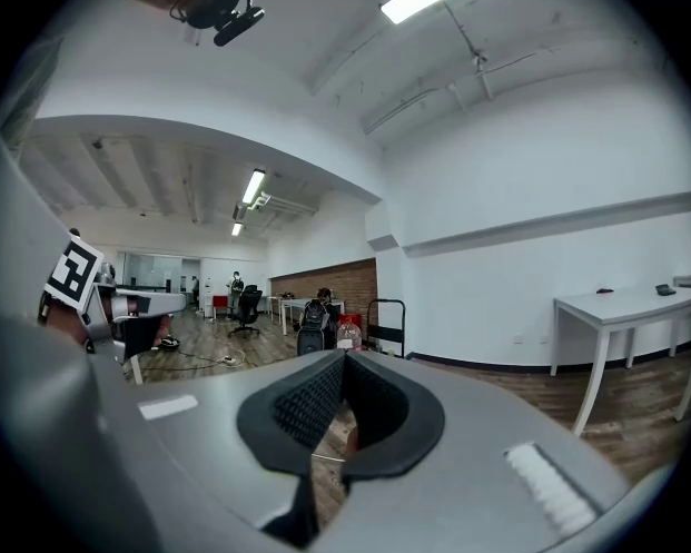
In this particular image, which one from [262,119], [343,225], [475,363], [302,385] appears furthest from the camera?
[343,225]

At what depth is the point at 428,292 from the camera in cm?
397.9

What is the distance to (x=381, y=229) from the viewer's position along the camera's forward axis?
4330 mm

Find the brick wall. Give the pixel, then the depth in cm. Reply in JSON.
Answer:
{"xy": [338, 279], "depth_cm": 650.6}

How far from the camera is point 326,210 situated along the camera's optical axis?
260.97 inches

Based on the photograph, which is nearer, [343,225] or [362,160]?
[362,160]

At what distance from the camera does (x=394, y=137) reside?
3757 millimetres

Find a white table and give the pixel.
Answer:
[625, 305]

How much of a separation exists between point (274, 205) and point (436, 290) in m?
6.780

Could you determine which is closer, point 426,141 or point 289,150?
point 289,150

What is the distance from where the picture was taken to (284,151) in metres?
2.296

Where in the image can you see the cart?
[388, 322]

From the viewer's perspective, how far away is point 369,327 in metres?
4.144

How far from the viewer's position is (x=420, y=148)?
3475mm

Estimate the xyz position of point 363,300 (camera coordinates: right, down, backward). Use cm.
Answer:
(60.8, 84.1, -569.0)

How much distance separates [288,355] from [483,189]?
6981mm

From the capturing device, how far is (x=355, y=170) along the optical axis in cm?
343.7

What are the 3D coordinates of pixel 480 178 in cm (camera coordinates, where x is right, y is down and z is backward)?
(289.8, -201.8, -266.5)

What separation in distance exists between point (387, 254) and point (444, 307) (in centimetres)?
202.4

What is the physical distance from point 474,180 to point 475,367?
4.122 m
